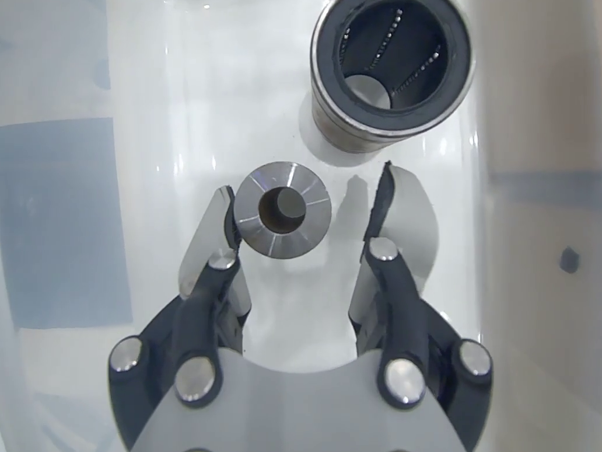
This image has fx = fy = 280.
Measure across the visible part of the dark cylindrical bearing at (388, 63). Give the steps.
True span ≈ 4.9 cm
Edges: (311, 67), (473, 59)
Span in pixels = √((473 − 311)² + (67 − 59)²) = 162 px
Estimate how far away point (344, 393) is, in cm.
5.5
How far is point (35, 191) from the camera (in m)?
0.163
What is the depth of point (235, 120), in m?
0.157
